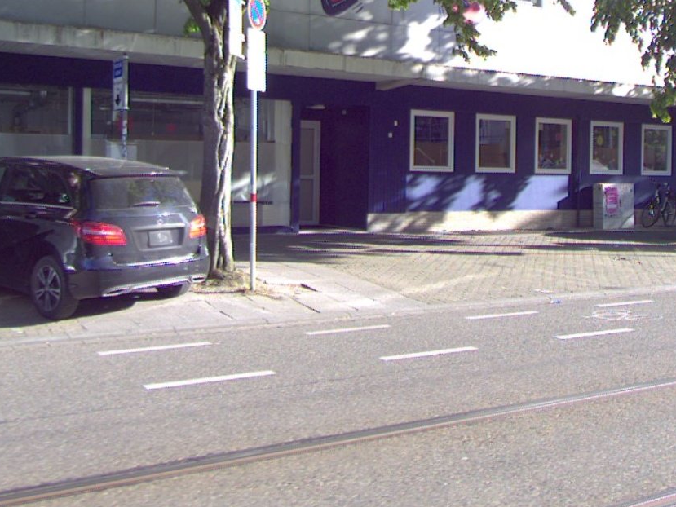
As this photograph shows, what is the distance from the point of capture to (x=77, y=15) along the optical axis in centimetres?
1216

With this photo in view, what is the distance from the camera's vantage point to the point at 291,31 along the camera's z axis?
51.3 ft

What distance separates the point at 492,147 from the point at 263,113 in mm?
6600

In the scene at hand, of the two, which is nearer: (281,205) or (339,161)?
(281,205)

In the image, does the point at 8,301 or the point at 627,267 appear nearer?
the point at 8,301

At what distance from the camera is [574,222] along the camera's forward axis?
61.8ft

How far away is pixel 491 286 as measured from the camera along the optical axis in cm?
1028

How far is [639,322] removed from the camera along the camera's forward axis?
7827 mm

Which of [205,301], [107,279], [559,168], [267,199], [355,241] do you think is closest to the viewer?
[107,279]

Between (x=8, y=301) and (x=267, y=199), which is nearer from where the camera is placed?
(x=8, y=301)

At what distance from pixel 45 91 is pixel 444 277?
11150mm

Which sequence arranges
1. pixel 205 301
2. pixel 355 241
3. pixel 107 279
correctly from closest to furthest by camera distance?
pixel 107 279 < pixel 205 301 < pixel 355 241

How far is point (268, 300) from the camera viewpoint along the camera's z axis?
29.3ft

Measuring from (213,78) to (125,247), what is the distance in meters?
2.74

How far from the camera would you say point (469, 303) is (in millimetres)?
9016

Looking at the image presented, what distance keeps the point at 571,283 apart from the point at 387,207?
22.7 ft

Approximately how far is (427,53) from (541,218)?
5023 millimetres

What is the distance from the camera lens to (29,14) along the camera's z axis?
39.0 ft

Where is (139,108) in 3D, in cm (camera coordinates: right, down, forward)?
(-471, -333, 1898)

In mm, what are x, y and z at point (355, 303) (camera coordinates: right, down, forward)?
(208, 525, 9098)

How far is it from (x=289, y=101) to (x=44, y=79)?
5.04m

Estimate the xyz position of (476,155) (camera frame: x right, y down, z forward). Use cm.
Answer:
(355, -241, 2030)

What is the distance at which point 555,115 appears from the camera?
19.9 m
